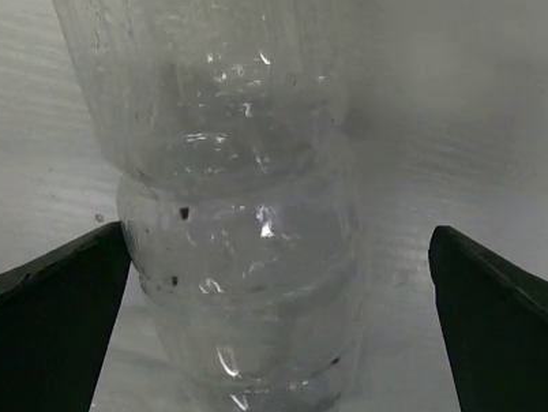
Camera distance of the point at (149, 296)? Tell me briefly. Approximately 0.149 m.
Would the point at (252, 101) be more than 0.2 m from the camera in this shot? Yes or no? no
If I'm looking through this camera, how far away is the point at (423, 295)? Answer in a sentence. It's roughly 0.192 m from the lens.
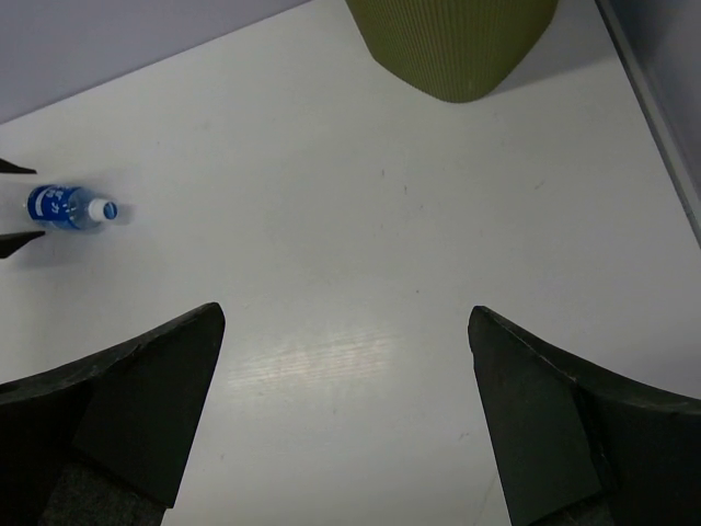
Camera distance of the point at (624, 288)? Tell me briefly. Approximately 0.420 m.
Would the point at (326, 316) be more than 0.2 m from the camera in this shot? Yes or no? yes
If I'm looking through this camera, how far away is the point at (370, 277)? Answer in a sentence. It's roughly 0.492 m from the lens.
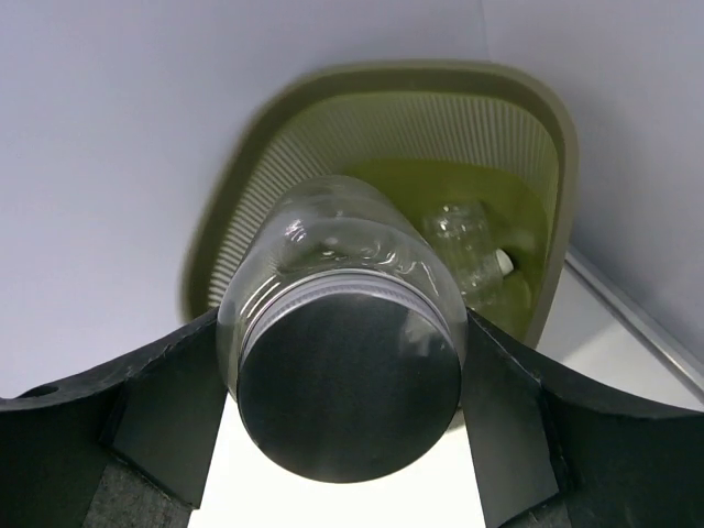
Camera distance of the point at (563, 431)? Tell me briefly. Approximately 0.065 m.
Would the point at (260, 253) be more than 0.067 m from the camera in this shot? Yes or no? yes
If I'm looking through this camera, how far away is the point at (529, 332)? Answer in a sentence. It's roughly 0.227 m from the lens.
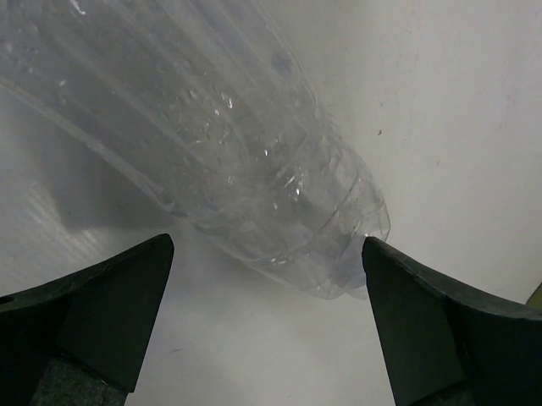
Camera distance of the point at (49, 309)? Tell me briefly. Approximately 0.073 m.
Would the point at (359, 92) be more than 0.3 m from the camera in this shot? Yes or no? no
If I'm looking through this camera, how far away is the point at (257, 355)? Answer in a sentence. It's roughly 0.235 m from the lens.
